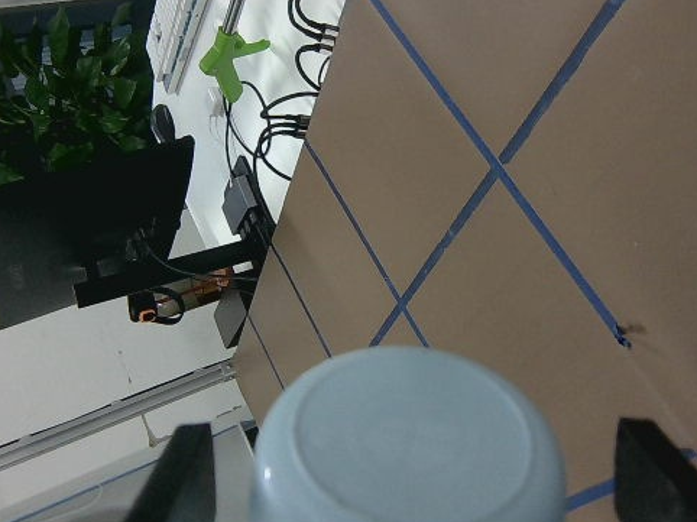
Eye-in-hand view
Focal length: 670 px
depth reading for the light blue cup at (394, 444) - 5 inches
